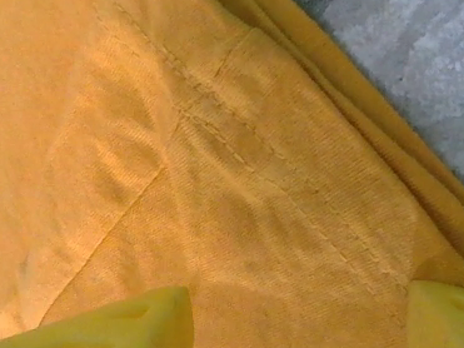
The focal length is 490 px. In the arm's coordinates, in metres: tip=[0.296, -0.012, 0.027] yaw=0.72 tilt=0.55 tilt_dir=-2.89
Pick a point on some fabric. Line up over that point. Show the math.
Fabric: pixel (126, 120)
Going straight down, the gripper lands at: (316, 289)
Offset right in the picture: about -0.048 m
Offset up in the picture: about 0.032 m
Picture right, in the arm's axes = (cos(yaw), sin(yaw)) = (cos(0.72), sin(0.72)) = (0.752, 0.659)
Picture up, in the arm's axes = (-sin(yaw), cos(yaw)) = (-0.659, 0.752)
Move = offset right * picture right + offset up * picture up = -0.048 * (0.752, 0.659) + 0.032 * (-0.659, 0.752) = (-0.057, -0.008) m
Goal = tip + move = (0.296, -0.012) + (-0.057, -0.008) = (0.239, -0.020) m
Length of the move = sqrt((-0.057)^2 + (-0.008)^2) = 0.058 m
Already lined up (within 0.02 m)? 0.058 >= 0.02, so no
